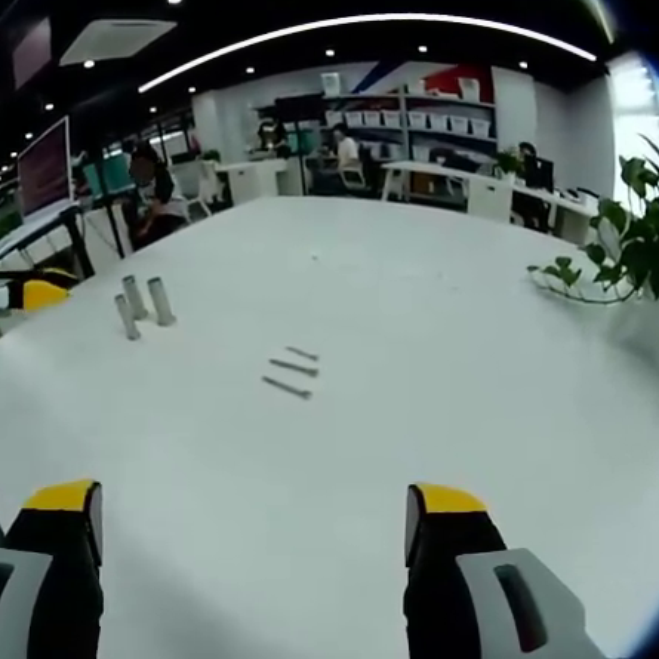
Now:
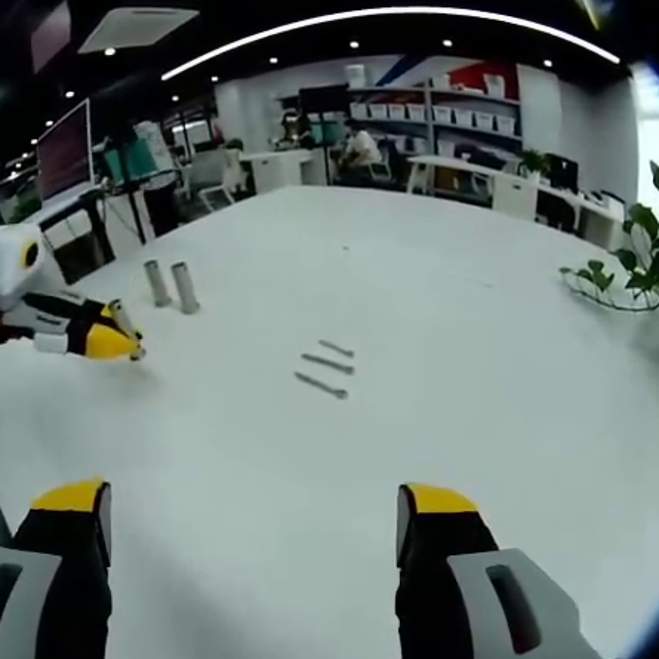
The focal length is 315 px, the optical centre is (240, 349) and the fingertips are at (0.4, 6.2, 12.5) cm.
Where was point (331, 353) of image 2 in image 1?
[297, 357]
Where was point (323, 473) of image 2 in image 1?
[291, 470]
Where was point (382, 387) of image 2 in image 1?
[348, 389]
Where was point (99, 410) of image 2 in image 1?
[82, 418]
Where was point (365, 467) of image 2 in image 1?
[330, 464]
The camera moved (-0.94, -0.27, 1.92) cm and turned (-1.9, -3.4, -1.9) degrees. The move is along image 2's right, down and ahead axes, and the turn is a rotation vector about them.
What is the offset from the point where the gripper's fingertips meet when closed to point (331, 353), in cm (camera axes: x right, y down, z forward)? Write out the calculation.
In image 1: (297, 357)
Lens distortion: too large to triangulate
Depth ~ 29.3 cm
Right of the camera ~ 8.7 cm
Down from the camera ~ 0.3 cm
From the fingertips = (right, down, depth) - fingertips = (8.7, 0.3, 29.3) - (0.4, 6.2, 12.5) = (8.3, -5.9, 16.8) cm
If I closed now, would that point be between the fingertips? no
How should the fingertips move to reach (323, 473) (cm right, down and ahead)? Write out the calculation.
In image 1: (291, 470)
Lens distortion: too large to triangulate
Depth ~ 19.7 cm
Right of the camera ~ 5.6 cm
Down from the camera ~ 8.4 cm
From the fingertips = (right, down, depth) - fingertips = (5.6, 8.4, 19.7) - (0.4, 6.2, 12.5) = (5.2, 2.2, 7.2) cm
If I closed now, would that point be between the fingertips? no
